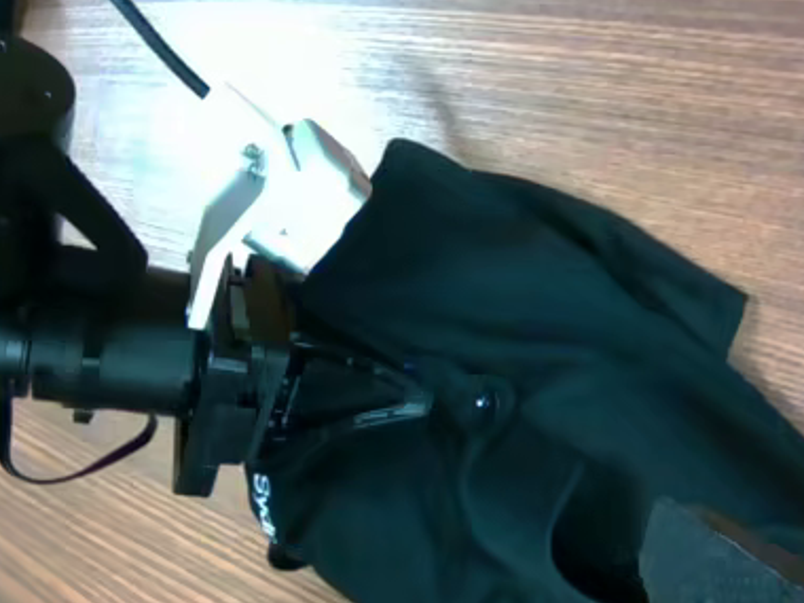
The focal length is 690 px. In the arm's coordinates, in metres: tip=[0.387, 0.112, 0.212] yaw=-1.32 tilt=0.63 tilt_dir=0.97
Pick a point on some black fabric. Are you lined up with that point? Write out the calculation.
Black fabric: at (466, 513)
Going straight down, the gripper lands at: (553, 378)
Gap right in the picture ≈ -0.036 m
Gap up in the picture ≈ -0.060 m
Picture right, in the arm's axes = (cos(yaw), sin(yaw)) = (cos(-1.32), sin(-1.32)) = (0.248, -0.969)
Picture up, in the arm's axes = (-sin(yaw), cos(yaw)) = (0.969, 0.248)
Move = gap right × picture right + gap up × picture up = -0.036 × (0.248, -0.969) + (-0.060) × (0.969, 0.248) = (-0.067, 0.020) m
Target = tip + move = (0.387, 0.112) + (-0.067, 0.020) = (0.320, 0.132) m
Length of the move = √((-0.067)² + 0.020²) = 0.070 m
Lined up (within 0.02 m)? 0.070 ≥ 0.02, so no
